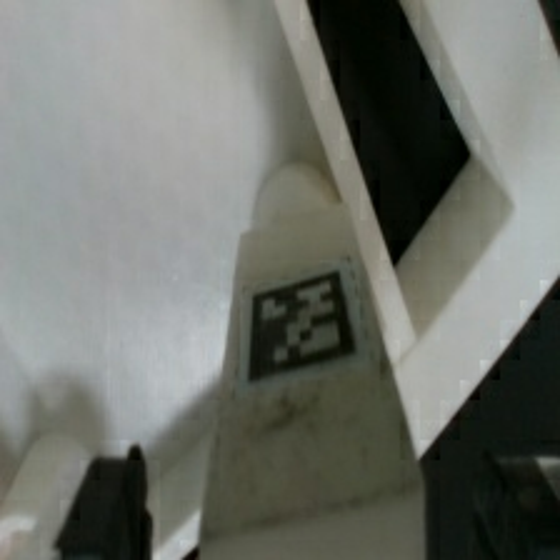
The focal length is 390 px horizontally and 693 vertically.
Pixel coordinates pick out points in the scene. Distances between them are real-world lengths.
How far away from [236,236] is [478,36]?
0.081 m

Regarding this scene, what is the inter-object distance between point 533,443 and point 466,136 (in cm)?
8.9

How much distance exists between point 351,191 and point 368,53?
0.093ft

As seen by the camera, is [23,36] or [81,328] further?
[81,328]

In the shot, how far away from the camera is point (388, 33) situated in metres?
0.123

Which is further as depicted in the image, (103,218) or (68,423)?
(68,423)

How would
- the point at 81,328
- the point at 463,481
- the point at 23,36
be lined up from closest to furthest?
the point at 23,36
the point at 81,328
the point at 463,481

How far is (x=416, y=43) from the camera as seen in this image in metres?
0.124

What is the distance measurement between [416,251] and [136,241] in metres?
0.097

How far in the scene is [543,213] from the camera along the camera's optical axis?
111 mm

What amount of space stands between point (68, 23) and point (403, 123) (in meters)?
0.107

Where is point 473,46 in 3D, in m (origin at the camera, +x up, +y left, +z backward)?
(0.033, -0.048, -0.100)

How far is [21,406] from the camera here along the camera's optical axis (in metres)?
0.156

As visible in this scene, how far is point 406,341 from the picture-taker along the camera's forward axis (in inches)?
4.83

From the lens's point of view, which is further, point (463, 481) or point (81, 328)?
point (463, 481)

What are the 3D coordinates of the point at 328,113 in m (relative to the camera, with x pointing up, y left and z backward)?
(0.026, -0.013, -0.111)

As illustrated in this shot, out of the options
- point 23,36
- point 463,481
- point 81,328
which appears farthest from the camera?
point 463,481

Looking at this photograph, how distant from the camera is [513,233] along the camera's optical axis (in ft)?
0.368

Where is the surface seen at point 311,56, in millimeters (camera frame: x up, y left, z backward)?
(34, -7, -108)

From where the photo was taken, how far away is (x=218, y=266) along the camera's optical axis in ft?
0.467

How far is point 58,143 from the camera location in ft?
0.430

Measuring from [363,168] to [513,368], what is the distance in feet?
0.257

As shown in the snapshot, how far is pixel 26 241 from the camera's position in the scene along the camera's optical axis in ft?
0.456
